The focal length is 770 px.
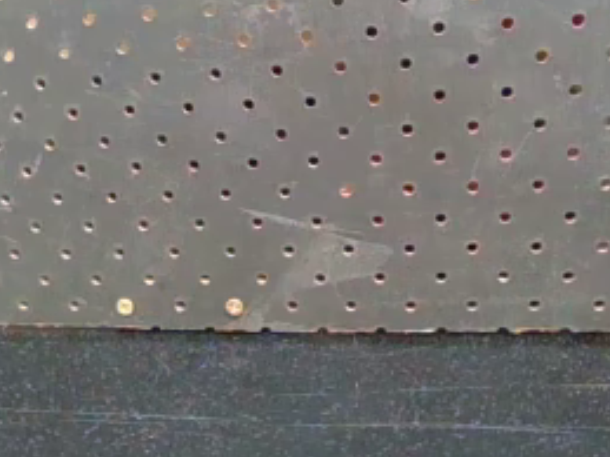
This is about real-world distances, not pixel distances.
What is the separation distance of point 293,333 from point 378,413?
0.198ft

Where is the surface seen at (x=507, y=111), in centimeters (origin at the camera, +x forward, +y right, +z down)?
(30.4, 7.9, -4.6)

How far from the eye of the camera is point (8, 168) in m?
0.334

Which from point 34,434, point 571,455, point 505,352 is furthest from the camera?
point 505,352

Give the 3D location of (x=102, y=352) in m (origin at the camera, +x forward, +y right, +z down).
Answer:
(0.345, -0.093, 0.056)

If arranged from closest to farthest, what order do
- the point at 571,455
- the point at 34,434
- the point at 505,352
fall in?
1. the point at 571,455
2. the point at 34,434
3. the point at 505,352

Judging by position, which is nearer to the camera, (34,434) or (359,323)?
(34,434)

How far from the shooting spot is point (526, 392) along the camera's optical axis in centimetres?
30.7

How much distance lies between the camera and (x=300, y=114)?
313 mm

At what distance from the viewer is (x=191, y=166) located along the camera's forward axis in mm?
325

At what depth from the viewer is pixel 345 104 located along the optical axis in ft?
1.017

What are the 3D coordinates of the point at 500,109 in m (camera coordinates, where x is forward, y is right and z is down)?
(0.304, 0.076, -0.047)

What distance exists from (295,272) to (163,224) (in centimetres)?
6.2

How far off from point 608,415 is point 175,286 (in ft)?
0.605

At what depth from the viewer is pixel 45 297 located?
1.158ft

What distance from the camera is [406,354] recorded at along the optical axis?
33.0 cm

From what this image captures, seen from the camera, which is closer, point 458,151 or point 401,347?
point 458,151

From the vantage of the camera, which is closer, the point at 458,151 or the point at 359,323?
the point at 458,151

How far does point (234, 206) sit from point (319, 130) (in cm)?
4.9

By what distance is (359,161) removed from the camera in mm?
317

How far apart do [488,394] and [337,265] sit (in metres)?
0.080

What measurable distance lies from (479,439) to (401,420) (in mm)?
29

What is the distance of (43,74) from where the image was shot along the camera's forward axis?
0.319 metres
